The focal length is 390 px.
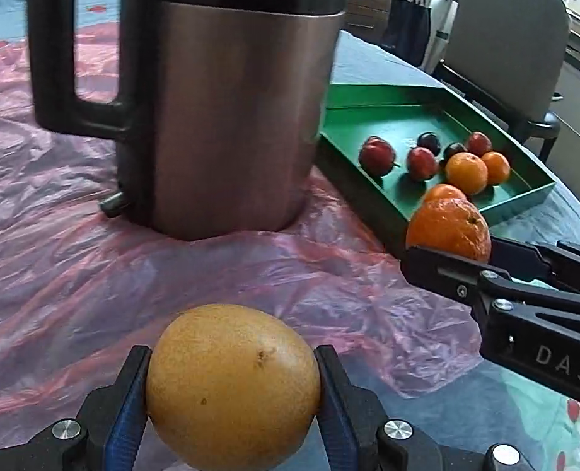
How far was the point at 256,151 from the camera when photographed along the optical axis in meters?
0.225

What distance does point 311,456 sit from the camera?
171 millimetres

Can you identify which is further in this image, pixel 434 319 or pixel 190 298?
pixel 434 319

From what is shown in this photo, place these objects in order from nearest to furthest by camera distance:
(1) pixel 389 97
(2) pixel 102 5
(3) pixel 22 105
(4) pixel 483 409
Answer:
(4) pixel 483 409 < (3) pixel 22 105 < (1) pixel 389 97 < (2) pixel 102 5

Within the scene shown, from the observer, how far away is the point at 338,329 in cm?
20.3

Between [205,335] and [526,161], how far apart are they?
49.8 cm

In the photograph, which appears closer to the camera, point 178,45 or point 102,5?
point 178,45

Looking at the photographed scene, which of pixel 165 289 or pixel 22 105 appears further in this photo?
pixel 22 105

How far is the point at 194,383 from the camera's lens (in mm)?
87

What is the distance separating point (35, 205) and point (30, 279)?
0.229 feet

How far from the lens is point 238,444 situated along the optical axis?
0.282 feet

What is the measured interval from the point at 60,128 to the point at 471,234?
208 mm

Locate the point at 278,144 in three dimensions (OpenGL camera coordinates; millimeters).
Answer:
(-6, 55, -230)

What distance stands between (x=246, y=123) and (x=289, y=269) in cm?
9.4

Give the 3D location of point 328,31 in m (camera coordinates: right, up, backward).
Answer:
(0.025, 0.114, -0.196)

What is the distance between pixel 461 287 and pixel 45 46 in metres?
0.211

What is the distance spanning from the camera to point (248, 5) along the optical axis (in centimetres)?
16.2

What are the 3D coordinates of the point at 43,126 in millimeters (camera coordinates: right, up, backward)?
(-124, 59, -164)

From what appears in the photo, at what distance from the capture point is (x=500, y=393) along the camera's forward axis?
0.709ft

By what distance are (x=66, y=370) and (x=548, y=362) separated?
207 millimetres

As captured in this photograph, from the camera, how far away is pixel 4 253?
0.203 metres

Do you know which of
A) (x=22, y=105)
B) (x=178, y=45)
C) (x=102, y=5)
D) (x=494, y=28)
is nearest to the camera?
(x=178, y=45)

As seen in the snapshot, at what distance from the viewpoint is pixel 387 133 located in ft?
1.401
